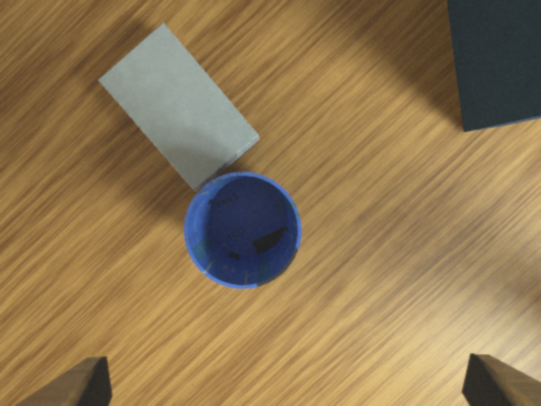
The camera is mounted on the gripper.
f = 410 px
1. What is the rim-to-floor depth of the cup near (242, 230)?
7 centimeters
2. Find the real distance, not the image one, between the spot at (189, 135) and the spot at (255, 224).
7 centimeters
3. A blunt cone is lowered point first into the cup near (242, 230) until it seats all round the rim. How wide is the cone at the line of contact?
5 centimeters
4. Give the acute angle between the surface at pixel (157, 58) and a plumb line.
90°
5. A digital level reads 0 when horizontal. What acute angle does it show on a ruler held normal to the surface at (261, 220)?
90°
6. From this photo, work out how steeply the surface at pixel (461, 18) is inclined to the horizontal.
90°
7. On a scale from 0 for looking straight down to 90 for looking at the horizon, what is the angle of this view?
4°
